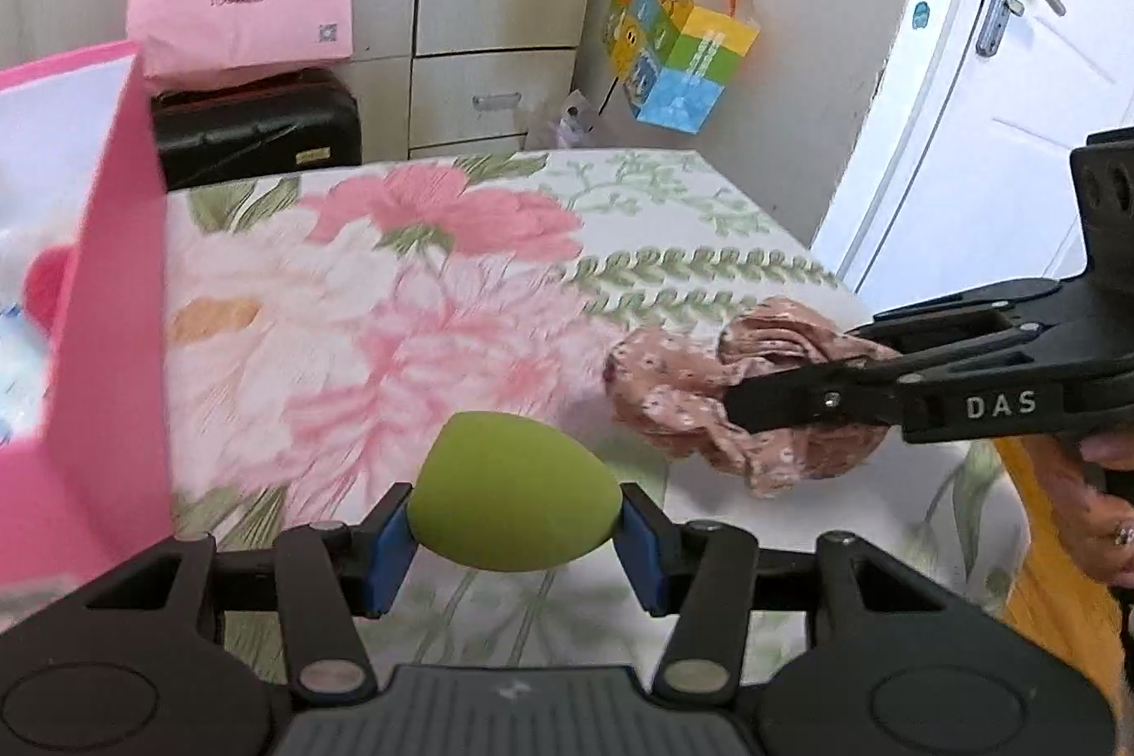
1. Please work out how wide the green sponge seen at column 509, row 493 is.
roughly 4.5 cm
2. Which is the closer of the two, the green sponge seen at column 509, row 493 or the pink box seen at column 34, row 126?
the green sponge
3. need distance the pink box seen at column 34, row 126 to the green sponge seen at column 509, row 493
My estimate is 33.6 cm.
